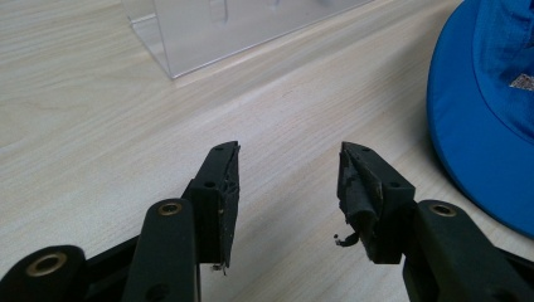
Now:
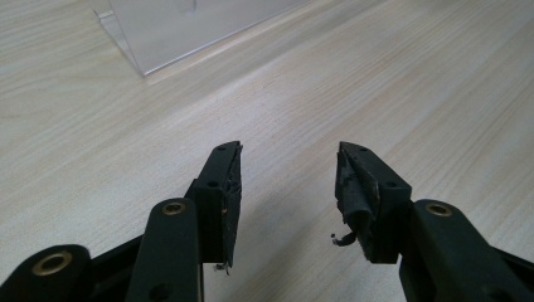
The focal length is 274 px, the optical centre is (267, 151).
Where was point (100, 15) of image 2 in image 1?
[133, 20]
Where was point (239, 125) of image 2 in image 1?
[260, 129]
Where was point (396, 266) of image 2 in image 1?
[399, 266]
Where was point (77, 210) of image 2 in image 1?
[112, 197]
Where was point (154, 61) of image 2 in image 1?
[184, 65]
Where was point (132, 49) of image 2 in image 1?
[167, 54]
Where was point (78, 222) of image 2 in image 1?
[113, 208]
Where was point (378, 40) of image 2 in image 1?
[386, 60]
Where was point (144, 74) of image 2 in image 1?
[173, 77]
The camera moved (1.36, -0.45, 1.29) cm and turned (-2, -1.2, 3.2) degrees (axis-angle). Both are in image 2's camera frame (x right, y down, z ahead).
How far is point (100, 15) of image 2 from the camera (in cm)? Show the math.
Same point in image 1: (133, 20)
Lens distortion: small
With the camera's turn undone = (133, 20) rotated by (2, 1.2, -3.2) degrees = (130, 17)
Disparity in x = 130 - 100 = 30 px
Pixels from centre = 130 - 267 = -137 px
Depth = (focal length * move right - pixels from centre * move ahead) / disparity = (274 * 1.36 - (-137) * 1.29) / 30 = (372.64 - (-176.73)) / 30 = 549.37 / 30 = 18.3 cm
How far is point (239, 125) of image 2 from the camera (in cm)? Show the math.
Same point in image 1: (260, 129)
Lens distortion: small
With the camera's turn undone = (260, 129) rotated by (2, 1.2, -3.2) degrees = (264, 120)
Disparity in x = 264 - 239 = 25 px
Pixels from centre = 264 - 267 = -3 px
Depth = (focal length * move right - pixels from centre * move ahead) / disparity = (274 * 1.36 - (-3) * 1.29) / 25 = (372.64 - (-3.87)) / 25 = 376.51 / 25 = 15.1 cm
